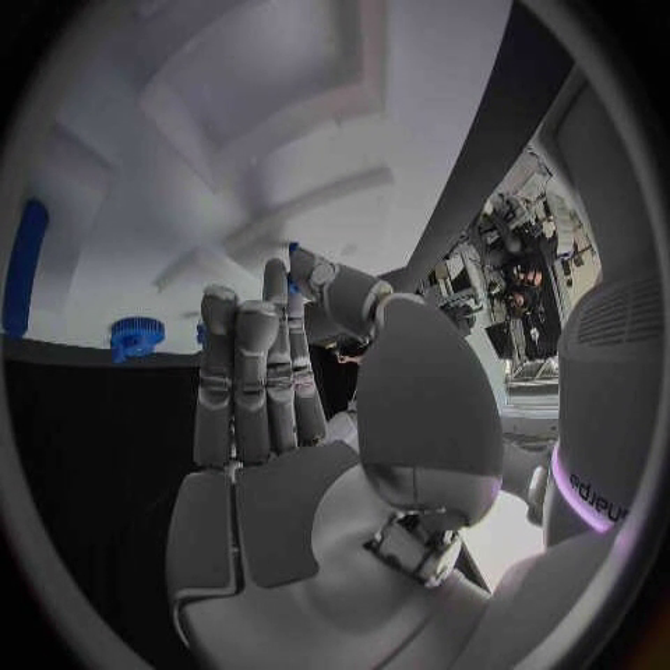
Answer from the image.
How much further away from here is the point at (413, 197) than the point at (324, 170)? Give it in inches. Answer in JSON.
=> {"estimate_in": 1.4}
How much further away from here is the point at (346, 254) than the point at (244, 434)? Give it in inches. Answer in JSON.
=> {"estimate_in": 3.5}
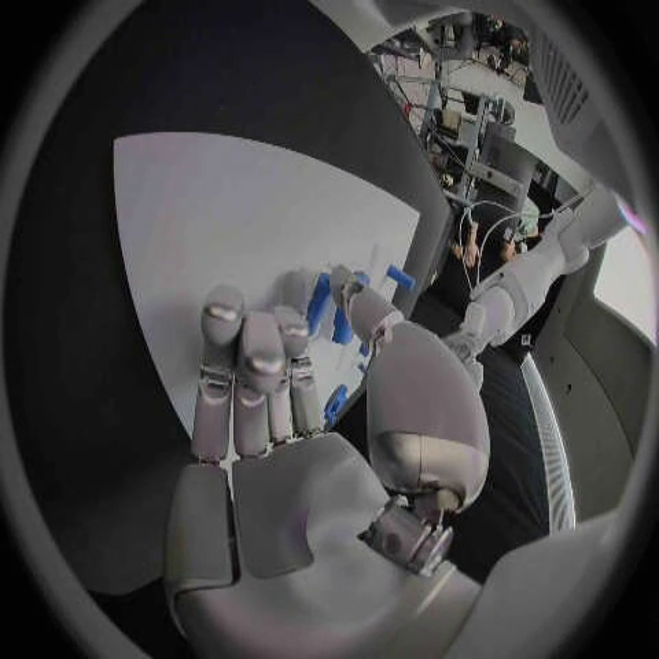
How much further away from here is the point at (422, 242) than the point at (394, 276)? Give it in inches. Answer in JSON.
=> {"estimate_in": 5.3}
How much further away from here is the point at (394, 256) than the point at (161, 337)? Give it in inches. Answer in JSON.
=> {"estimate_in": 7.9}
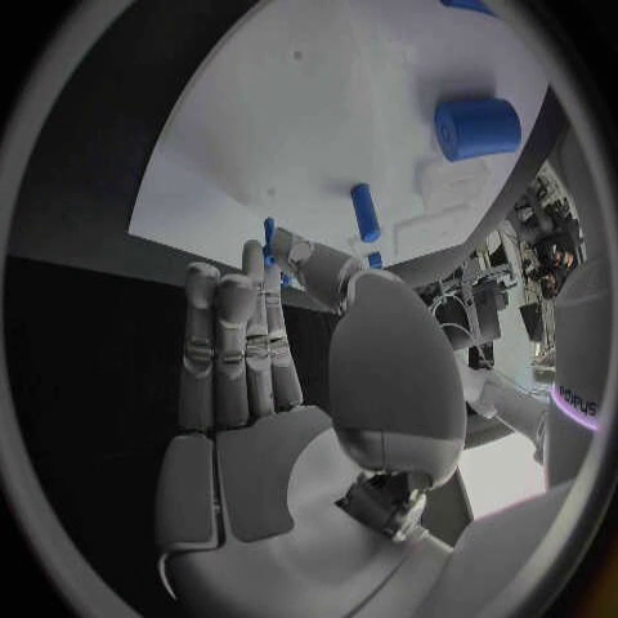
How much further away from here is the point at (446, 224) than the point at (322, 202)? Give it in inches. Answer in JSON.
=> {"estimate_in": 1.6}
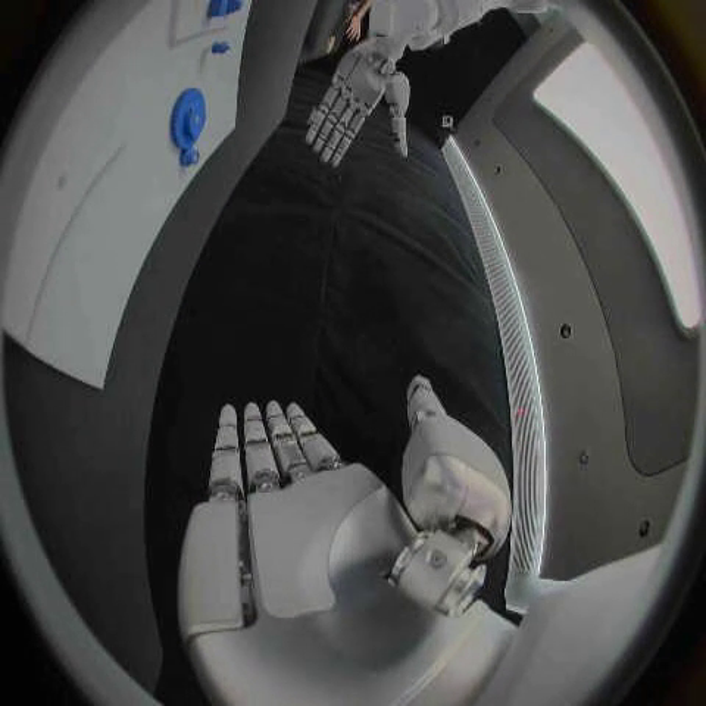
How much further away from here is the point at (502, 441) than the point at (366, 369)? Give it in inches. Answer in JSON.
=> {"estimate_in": 8.2}
